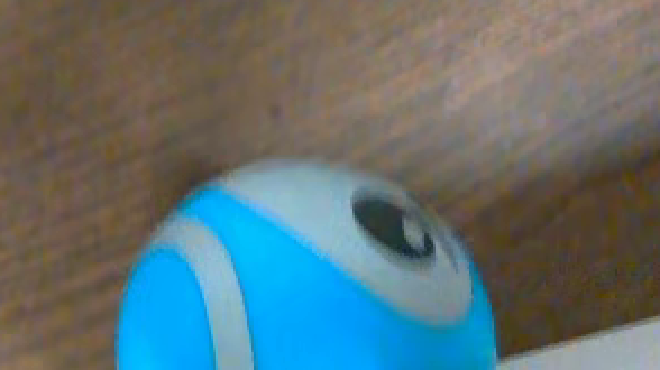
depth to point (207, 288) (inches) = 3.9
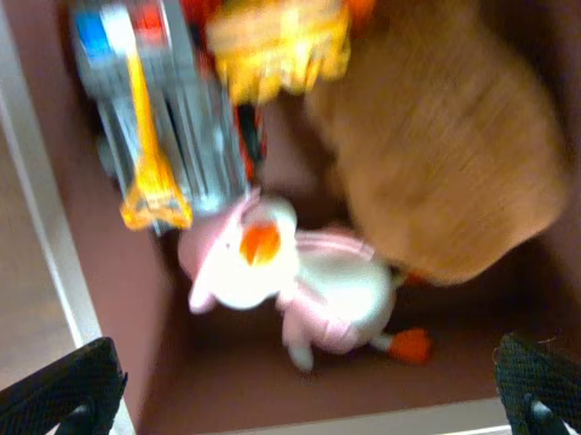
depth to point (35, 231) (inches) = 9.3
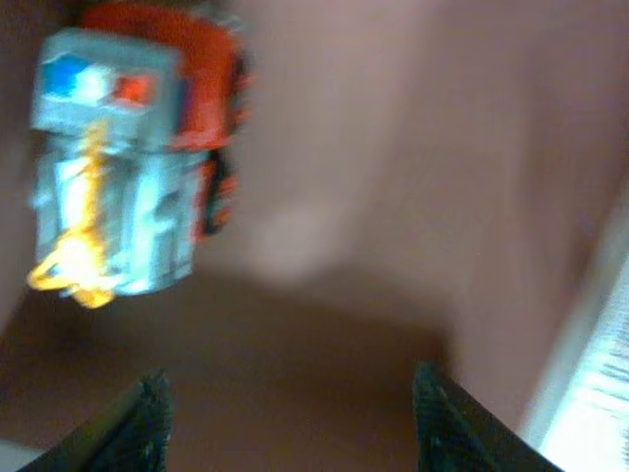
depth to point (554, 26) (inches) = 7.1
